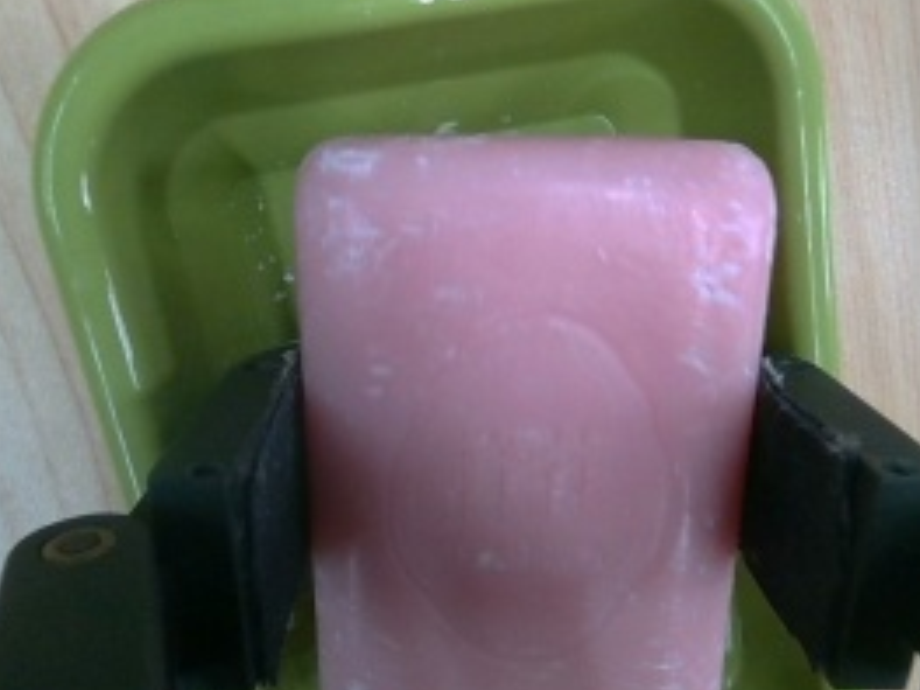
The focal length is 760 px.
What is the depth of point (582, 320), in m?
0.071
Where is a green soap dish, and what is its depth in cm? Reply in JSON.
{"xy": [606, 47], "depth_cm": 10.2}
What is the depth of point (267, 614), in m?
0.069
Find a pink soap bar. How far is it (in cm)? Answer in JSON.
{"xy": [533, 271], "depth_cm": 7.0}
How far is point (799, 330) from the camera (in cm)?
10.0
